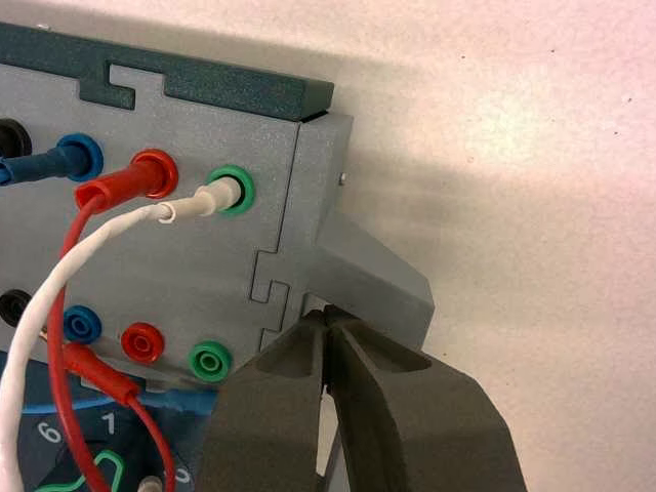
[request] Tell me if the spot at pixel (x=414, y=319) is beyond 20 centimeters from the camera.
A) No
B) Yes
[reply] A) No
[request] What is the Euclidean distance between the spot at pixel (x=502, y=222) and the spot at pixel (x=449, y=71)?
A) 13.7 centimeters
B) 7.0 centimeters
C) 3.6 centimeters
[reply] B) 7.0 centimeters
[request] I'd like the distance from the camera to the spot at pixel (x=199, y=322).
A) 13.7 centimeters
B) 22.4 centimeters
[reply] A) 13.7 centimeters
[request] How far from the camera would you say the spot at pixel (x=449, y=71) is?
A) 4.6 centimeters
B) 36.6 centimeters
C) 18.4 centimeters
D) 9.2 centimeters
[reply] C) 18.4 centimeters
